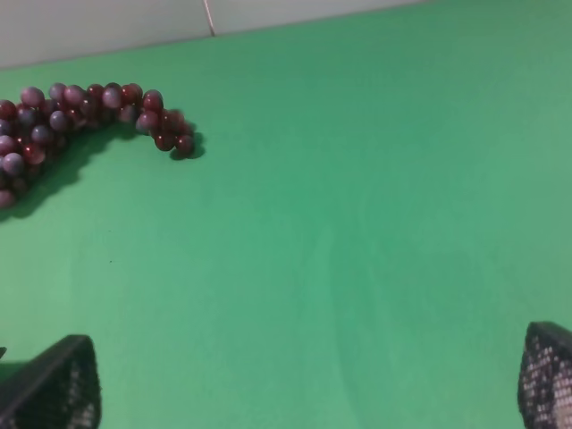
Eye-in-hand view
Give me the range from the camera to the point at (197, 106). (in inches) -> 22.3
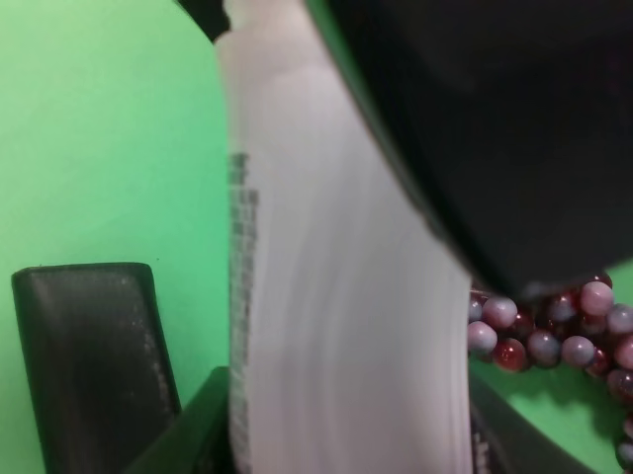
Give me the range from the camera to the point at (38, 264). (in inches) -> 13.7
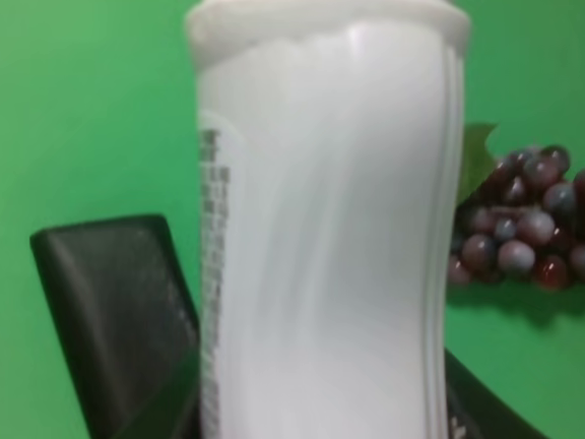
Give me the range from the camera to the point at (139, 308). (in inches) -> 12.3
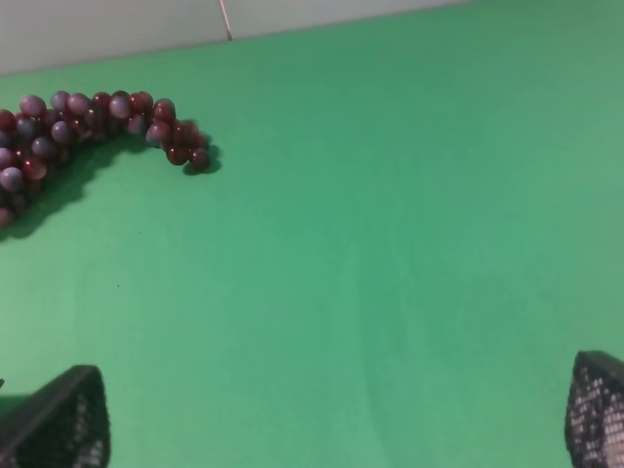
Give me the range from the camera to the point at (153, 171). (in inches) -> 20.7
